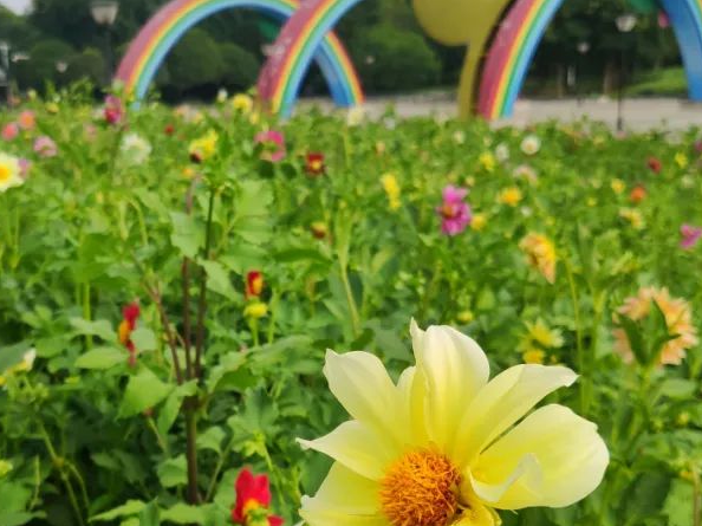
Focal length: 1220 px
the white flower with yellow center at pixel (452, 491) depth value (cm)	38.7
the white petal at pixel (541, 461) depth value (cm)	37.2
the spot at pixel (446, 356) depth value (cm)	38.7
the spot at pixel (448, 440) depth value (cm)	39.0
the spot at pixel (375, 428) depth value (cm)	39.6
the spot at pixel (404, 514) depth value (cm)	38.6
